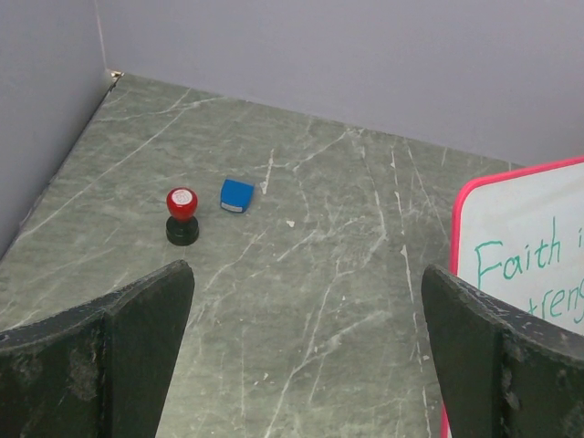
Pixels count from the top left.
Q1. What's farther from the viewpoint: point [287, 277] or point [167, 26]? Reply in plain English.
A1. Point [167, 26] is the more distant one.

Q2. For this photo, is point [30, 388] or point [137, 183] closer to the camera? Reply in plain English.
A2. Point [30, 388], by the look of it.

Q3. From where this photo was taken, how far away is point [240, 351]? A rough figure will do. Reply in plain English.
A3. 45 cm from the camera.

